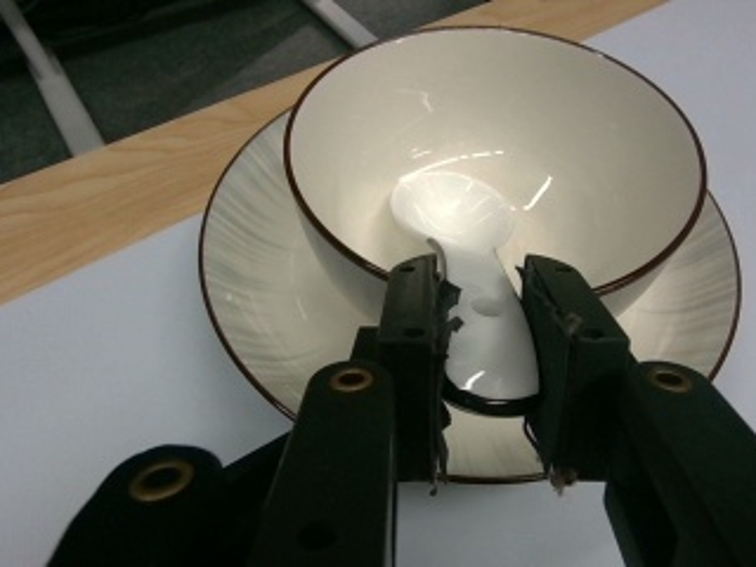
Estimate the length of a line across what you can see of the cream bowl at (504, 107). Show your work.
Actual size ≈ 11.0 cm
Edge pixels: (286, 131), (705, 190)
Size in the image = sqrt((705 - 286)^2 + (190 - 131)^2) = 423 px
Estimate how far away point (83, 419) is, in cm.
16.2
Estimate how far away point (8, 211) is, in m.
0.24
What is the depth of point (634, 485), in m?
0.07
